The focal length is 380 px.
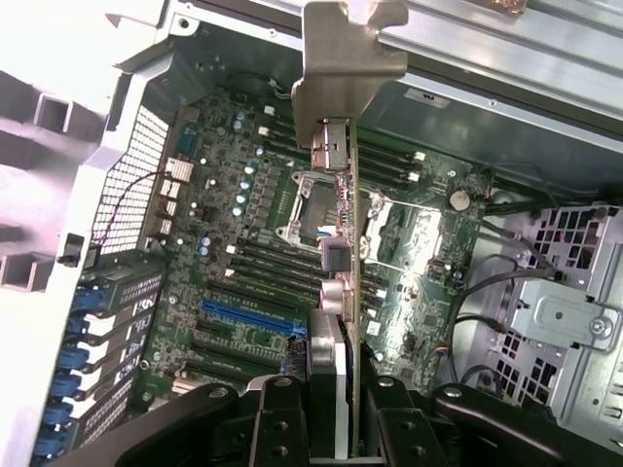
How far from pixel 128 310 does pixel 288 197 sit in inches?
6.75

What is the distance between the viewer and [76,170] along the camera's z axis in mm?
379

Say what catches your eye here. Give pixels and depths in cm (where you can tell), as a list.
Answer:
- motherboard [235, 215]: 37.1 cm
- gpu [341, 195]

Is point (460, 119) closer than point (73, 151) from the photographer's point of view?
Yes

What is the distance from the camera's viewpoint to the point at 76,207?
22.0 cm

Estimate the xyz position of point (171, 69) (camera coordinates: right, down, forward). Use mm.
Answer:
(-88, -107, 241)

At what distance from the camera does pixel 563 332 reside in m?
0.304

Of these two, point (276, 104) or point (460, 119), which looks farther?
point (276, 104)

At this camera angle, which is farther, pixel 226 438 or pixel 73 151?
pixel 73 151

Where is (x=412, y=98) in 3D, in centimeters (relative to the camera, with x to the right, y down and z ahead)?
(7.1, -9.8, 26.8)

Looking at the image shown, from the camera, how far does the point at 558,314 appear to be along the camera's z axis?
0.995 ft

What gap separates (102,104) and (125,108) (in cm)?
18.2

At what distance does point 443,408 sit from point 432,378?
313mm

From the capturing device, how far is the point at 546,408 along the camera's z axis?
1.013 feet

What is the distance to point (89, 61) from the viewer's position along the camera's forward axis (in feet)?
1.248

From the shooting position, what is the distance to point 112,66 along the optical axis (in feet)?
0.757

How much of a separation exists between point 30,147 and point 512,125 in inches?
16.75

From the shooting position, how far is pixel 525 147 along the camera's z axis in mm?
284
